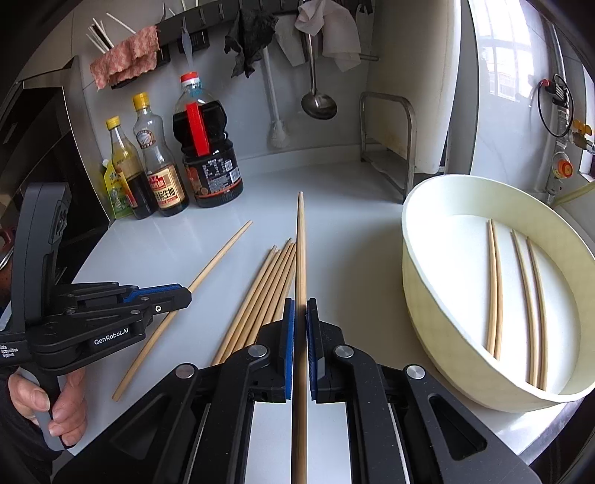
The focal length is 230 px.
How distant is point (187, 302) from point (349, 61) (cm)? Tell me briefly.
Estimated: 45.4 cm.

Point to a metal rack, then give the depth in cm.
(391, 142), 34.3 cm

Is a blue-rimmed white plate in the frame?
Nope

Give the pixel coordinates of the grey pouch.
I can't spot any grey pouch.

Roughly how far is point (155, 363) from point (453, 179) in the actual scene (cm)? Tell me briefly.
I get 40.2 cm.

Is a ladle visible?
Yep

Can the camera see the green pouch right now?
Yep

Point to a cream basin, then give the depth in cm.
(428, 298), 12.3 cm

